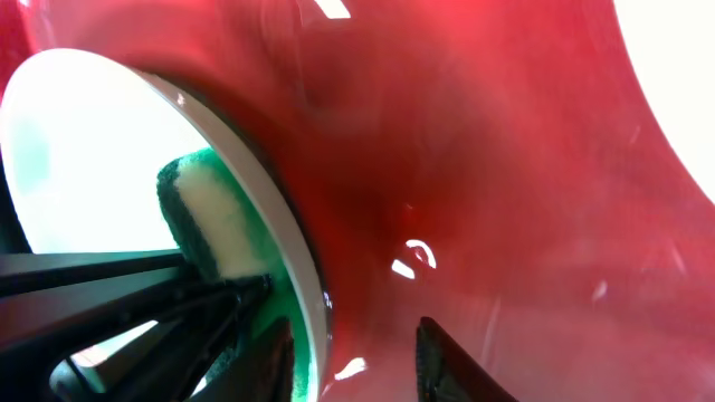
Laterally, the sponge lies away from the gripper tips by 42 millimeters left.
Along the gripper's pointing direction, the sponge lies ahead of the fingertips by 25 millimeters.
